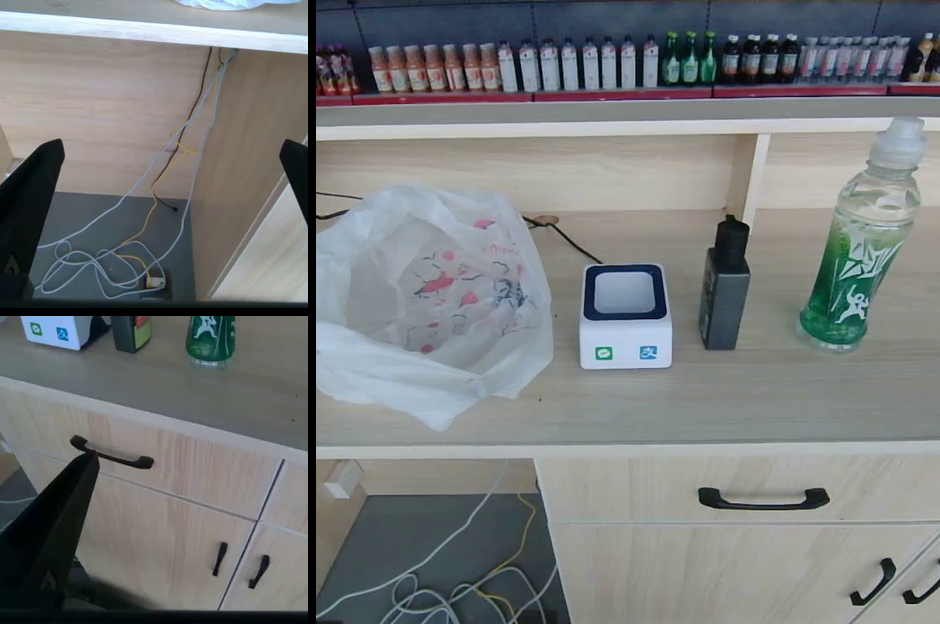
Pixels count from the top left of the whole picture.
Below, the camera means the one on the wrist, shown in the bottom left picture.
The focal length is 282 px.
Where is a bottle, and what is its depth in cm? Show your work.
Pixel: (211, 340)
Endpoints: (186, 341), (234, 341)
Span in pixels = 234 − 186 = 48 px
Actual span ≈ 6.7 cm
Distance = focal length × actual span ÷ span in pixels = 282 × 6.7 ÷ 48 = 39.4 cm
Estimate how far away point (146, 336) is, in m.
0.433
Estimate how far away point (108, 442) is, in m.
0.378
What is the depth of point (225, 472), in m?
0.356
